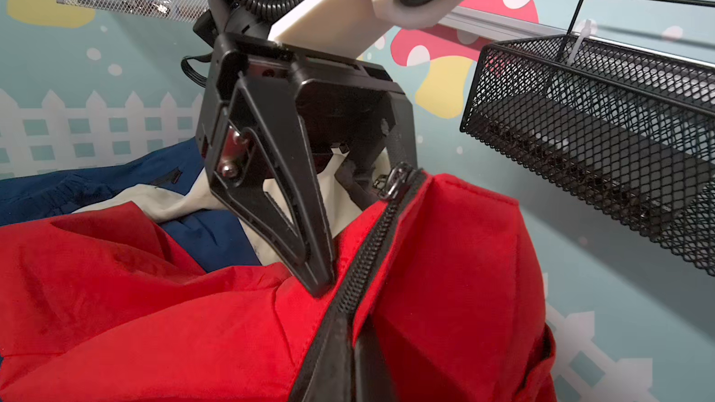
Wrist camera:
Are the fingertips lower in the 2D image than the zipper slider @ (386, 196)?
yes

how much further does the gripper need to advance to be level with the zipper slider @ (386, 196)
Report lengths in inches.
1.2

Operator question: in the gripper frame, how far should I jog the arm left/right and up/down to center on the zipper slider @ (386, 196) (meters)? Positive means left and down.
(-0.011, -0.029)

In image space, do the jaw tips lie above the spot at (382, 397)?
yes

